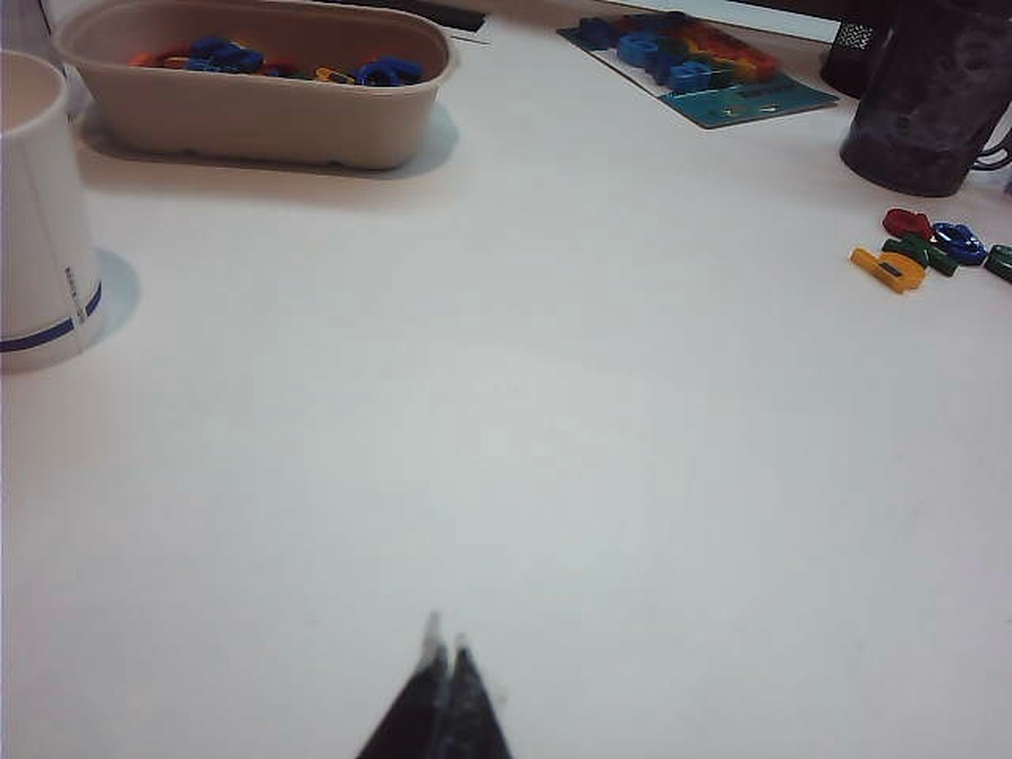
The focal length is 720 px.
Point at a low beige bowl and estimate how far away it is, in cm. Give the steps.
Pixel: (252, 95)
Endpoints: (69, 65), (437, 93)
Size in the image = sqrt((437 - 69)^2 + (93 - 65)^2) = 369 px
Real size: about 15.9 cm
Depth = focal length * real size / size in the image = 720 * 15.9 / 369 = 31.0 cm
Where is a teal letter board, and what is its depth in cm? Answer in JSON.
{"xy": [704, 56], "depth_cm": 51.6}
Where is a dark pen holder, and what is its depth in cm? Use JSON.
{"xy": [933, 95], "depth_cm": 38.6}
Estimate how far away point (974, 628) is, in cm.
21.3
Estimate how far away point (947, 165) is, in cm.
40.6
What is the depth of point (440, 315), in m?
0.291
